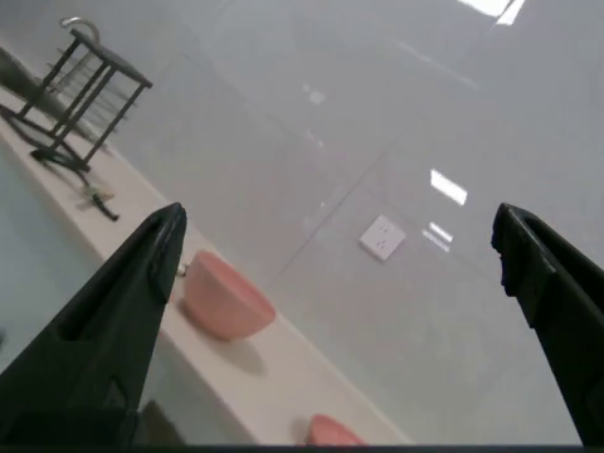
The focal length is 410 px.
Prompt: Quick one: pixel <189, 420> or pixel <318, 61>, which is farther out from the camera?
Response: That's pixel <318, 61>.

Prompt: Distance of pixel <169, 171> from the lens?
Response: Pixel <169, 171> sits about 128.5 cm away.

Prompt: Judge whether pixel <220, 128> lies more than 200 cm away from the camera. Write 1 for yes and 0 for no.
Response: 0

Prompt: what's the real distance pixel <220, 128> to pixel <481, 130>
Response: My estimate is 74.1 cm.

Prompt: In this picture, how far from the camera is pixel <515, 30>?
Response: Depth: 103.2 cm.

